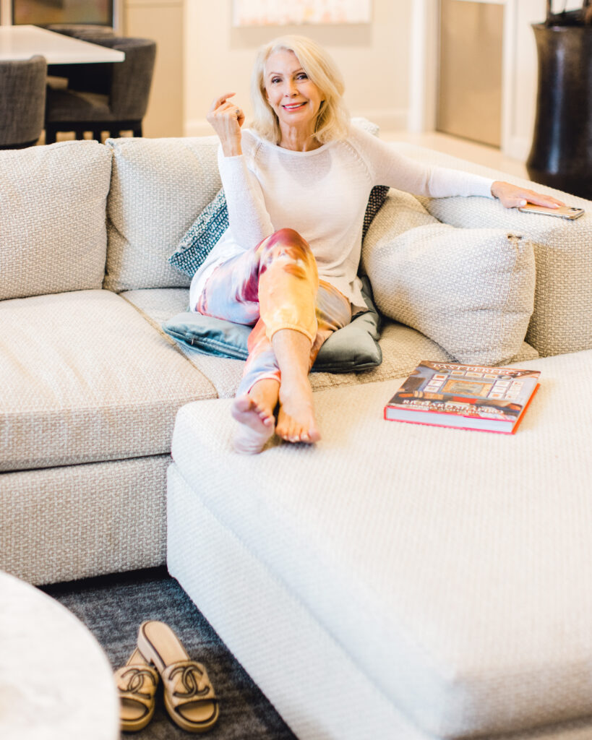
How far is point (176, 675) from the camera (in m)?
1.566
